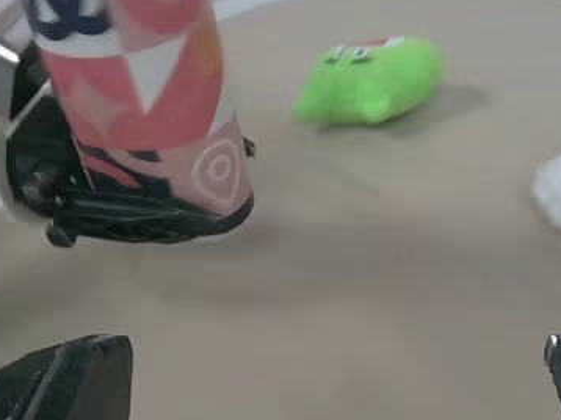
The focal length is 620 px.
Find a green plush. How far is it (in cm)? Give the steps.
Position in the image: (372, 80)
Endpoints: (298, 95), (443, 72)
Size in pixels = sqrt((443 - 298)**2 + (95 - 72)**2) = 147 px
True size ~ 10.7 cm
Distance from the camera = focal length * true size / size in pixels = 620 * 10.7 / 147 = 45.1 cm
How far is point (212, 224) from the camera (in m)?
0.288
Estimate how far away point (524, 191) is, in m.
0.367
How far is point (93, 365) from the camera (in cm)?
7.9
